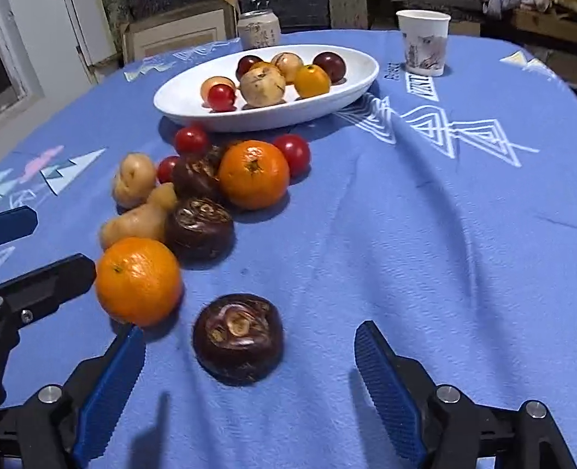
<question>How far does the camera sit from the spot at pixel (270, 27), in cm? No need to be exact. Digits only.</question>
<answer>44</answer>
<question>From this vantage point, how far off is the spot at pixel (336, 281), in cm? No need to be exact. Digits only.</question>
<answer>18</answer>
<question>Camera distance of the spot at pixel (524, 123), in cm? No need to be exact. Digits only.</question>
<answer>28</answer>
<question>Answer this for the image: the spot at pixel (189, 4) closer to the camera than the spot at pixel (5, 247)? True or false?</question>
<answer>false</answer>
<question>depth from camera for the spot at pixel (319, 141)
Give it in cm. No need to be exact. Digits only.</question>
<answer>28</answer>
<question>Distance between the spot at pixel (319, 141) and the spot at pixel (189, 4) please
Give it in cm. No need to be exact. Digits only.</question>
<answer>148</answer>
